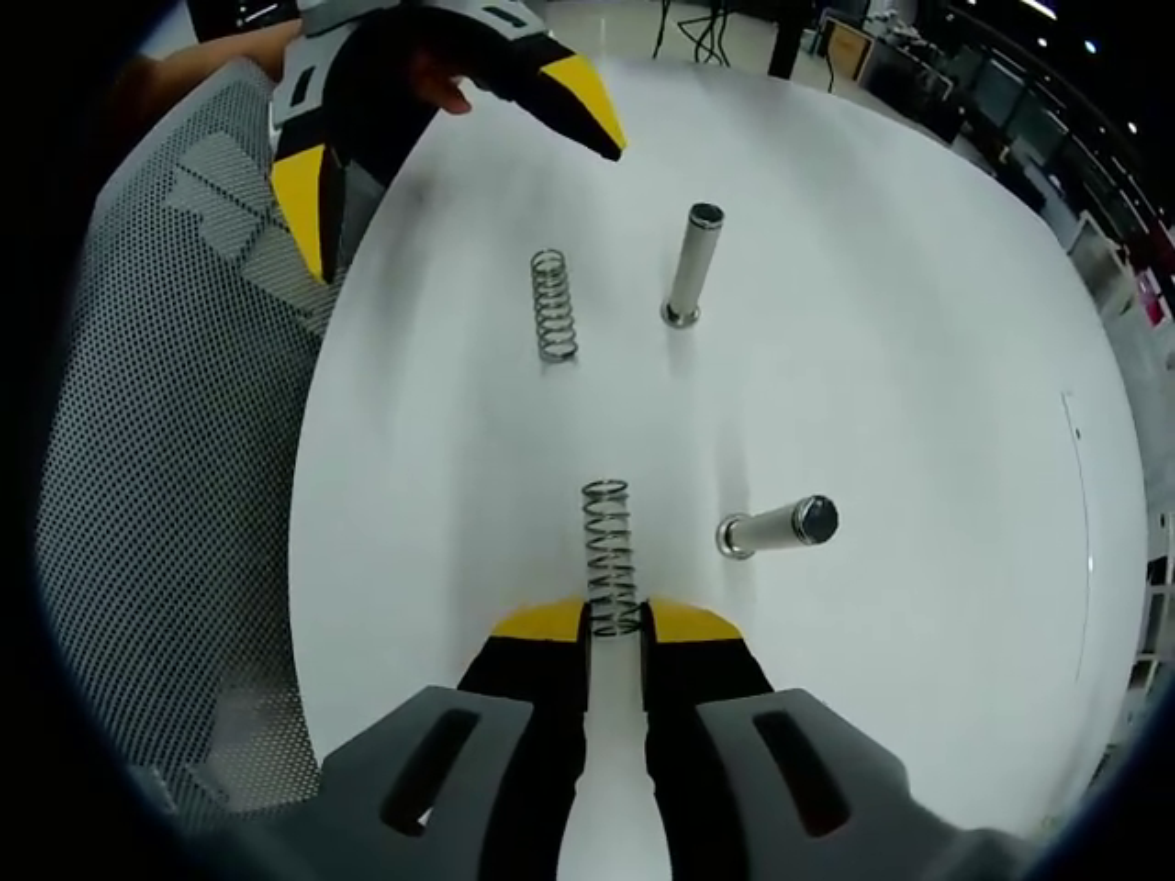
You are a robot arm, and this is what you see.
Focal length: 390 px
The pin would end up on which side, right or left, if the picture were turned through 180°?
left

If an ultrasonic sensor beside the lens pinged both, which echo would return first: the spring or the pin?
the pin

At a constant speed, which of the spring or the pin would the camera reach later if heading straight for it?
the spring

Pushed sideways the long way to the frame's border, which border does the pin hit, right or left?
left

